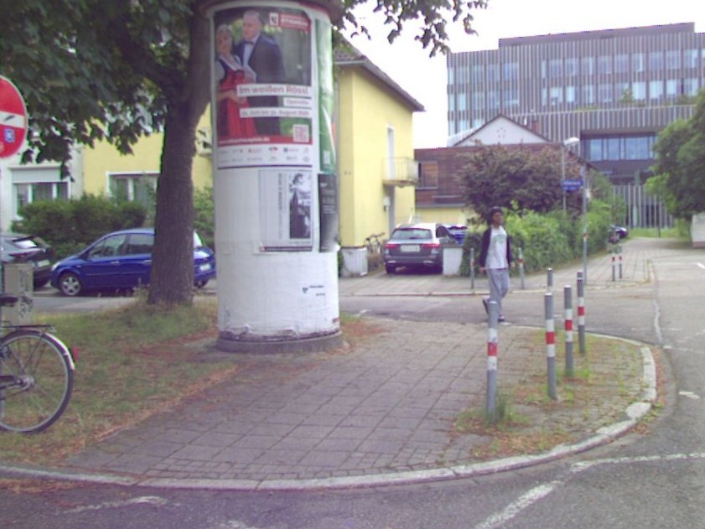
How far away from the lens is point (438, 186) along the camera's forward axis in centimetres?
5435

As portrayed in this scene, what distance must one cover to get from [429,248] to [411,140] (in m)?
14.8

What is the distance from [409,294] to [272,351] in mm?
11315

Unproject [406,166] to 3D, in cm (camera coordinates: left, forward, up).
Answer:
(-238, 3677, 421)

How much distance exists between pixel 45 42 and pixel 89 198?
76.7ft

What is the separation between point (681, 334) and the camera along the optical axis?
11243 millimetres

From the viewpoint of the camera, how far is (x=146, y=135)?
1141 cm

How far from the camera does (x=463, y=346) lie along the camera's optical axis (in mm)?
9838

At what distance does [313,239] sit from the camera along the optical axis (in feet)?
29.9

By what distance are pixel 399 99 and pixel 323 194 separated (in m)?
26.8

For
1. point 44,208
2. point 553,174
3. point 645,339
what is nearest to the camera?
point 645,339

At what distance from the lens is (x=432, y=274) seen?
85.0 feet

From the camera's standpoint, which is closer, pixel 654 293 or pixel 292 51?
pixel 292 51

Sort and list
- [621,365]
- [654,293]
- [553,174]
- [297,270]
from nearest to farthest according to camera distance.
[621,365] → [297,270] → [654,293] → [553,174]

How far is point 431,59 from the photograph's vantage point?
12.7 m

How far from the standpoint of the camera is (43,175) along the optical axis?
30.8 m

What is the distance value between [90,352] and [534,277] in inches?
676

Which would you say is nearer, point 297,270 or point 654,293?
point 297,270

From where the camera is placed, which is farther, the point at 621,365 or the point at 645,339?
the point at 645,339

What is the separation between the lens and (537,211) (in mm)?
32530

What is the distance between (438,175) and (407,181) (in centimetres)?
2287

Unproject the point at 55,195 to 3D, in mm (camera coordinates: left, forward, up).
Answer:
(10714, 30966, 2445)

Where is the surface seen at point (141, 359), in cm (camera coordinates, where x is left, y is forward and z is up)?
(218, 888, -95)
